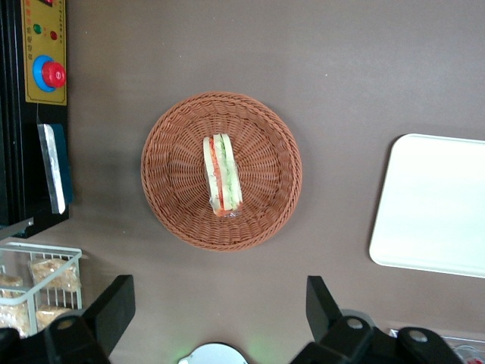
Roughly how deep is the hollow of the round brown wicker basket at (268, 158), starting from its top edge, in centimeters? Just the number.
4
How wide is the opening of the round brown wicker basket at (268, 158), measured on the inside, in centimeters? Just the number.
27
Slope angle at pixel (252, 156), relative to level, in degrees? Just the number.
2
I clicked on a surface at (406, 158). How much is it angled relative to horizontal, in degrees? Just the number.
1
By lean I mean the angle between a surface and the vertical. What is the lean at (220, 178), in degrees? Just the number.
49
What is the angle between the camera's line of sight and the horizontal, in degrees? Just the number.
75
